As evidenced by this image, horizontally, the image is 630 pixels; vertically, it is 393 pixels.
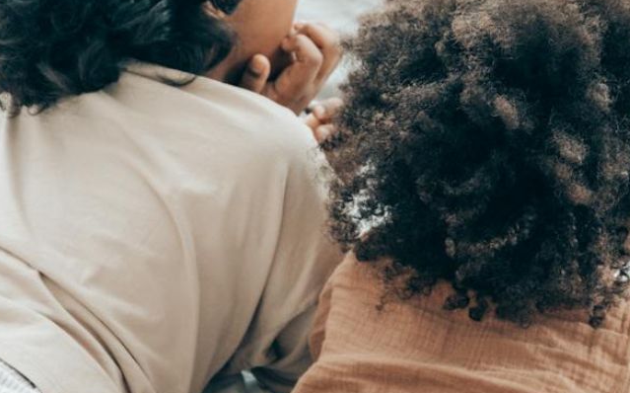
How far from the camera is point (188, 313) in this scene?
105 cm

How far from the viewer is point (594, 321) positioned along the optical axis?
907mm

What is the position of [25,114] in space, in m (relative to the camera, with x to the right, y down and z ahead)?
(-0.25, -0.07, 1.12)

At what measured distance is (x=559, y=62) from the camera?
856 millimetres

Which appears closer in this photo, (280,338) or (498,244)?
(498,244)

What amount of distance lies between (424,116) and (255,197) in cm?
23

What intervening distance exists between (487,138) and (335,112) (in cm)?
16

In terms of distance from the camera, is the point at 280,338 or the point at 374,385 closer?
the point at 374,385

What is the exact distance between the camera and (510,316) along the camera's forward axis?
91 cm

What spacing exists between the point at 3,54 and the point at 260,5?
221 mm

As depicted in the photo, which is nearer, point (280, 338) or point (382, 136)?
point (382, 136)

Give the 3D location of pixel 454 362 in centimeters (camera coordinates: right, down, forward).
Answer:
(10, 12, 92)

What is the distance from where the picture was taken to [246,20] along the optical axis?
1.13 m

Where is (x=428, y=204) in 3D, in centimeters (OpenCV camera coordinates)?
(8, 1, 88)

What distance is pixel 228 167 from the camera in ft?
3.41

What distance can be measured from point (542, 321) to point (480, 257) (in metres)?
0.09

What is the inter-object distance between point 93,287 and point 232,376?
0.72ft

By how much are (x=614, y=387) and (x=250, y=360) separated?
0.35 meters

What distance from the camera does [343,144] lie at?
952 mm

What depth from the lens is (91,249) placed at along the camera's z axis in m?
1.03

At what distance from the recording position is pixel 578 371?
0.91 metres
